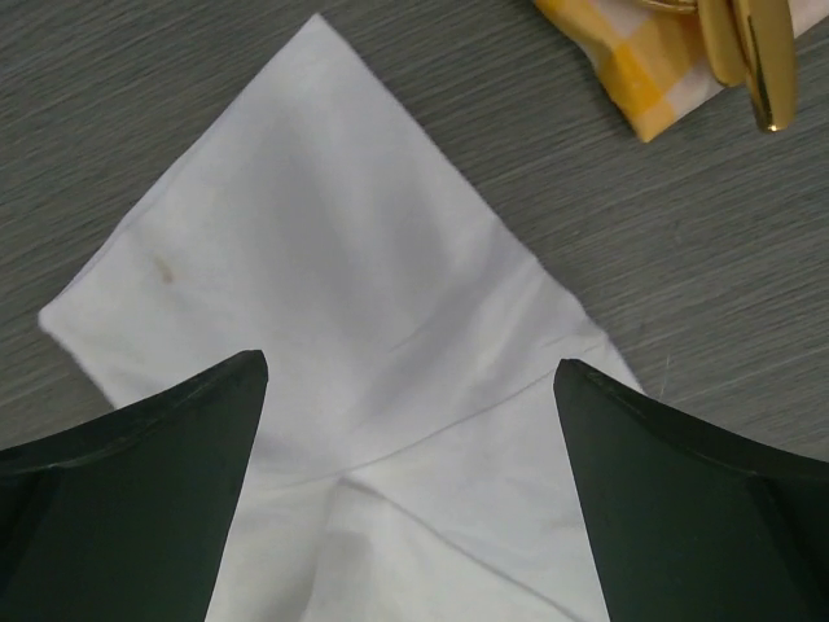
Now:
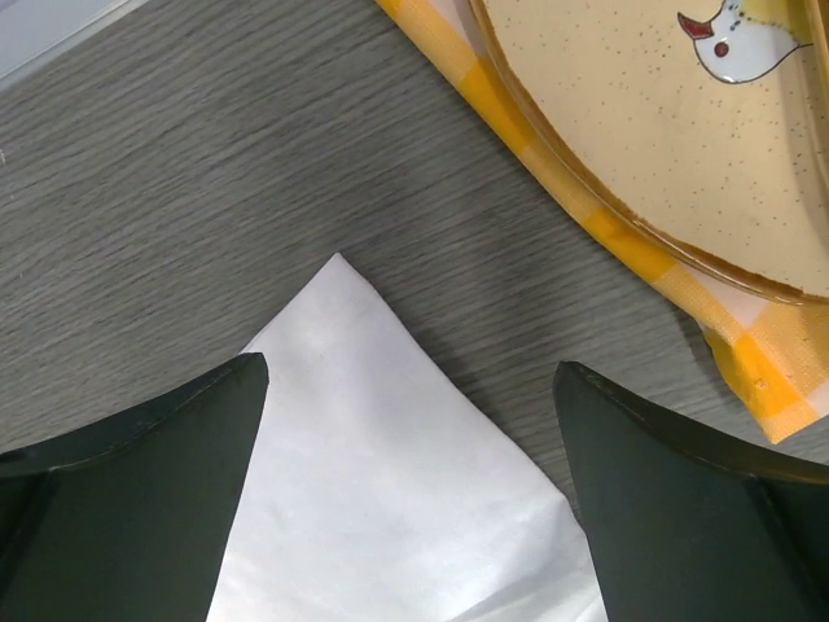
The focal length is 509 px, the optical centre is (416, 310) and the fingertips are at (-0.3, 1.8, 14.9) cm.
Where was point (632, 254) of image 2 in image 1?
out of view
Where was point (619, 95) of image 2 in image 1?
out of view
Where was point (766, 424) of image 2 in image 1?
[638, 123]
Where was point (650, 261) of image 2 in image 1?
out of view
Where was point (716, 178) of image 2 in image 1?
out of view
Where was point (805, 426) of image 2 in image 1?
[665, 124]
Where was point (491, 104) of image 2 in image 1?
out of view
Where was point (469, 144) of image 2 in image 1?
out of view
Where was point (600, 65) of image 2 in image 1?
out of view
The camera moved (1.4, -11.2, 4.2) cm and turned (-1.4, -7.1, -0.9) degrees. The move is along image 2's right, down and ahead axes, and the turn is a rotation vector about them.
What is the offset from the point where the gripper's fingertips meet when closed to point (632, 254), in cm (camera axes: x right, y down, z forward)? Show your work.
In image 1: out of view, so can't triangulate
Depth ≈ 13.8 cm
Right of the camera = (x - centre x) · depth / focal length = (632 - 416) · 13.8 / 509 = 5.9 cm
Down from the camera = (y - centre y) · depth / focal length = (254 - 310) · 13.8 / 509 = -1.5 cm
Offset = (right, down, depth) - fingertips = (5.9, -1.5, 13.8) - (-0.3, 1.8, 14.9) = (6.2, -3.3, -1.1) cm
Between the fingers? no
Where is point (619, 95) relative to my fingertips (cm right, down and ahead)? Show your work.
In image 1: out of view, so can't triangulate
Depth ≈ 13.0 cm
Right of the camera = (x - centre x) · depth / focal length = (619 - 416) · 13.0 / 509 = 5.2 cm
Down from the camera = (y - centre y) · depth / focal length = (95 - 310) · 13.0 / 509 = -5.5 cm
Offset = (right, down, depth) - fingertips = (5.2, -5.5, 13.0) - (-0.3, 1.8, 14.9) = (5.5, -7.3, -1.9) cm
Between the fingers? no
